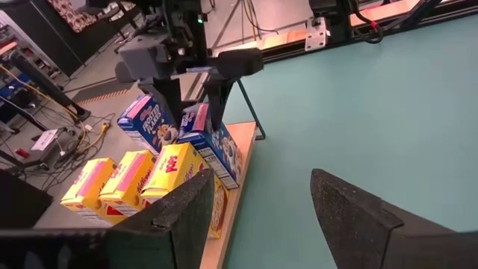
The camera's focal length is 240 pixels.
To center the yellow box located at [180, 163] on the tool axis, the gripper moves 3.1 inches left and 2.6 inches down.
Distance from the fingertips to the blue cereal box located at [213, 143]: 8.3 inches.
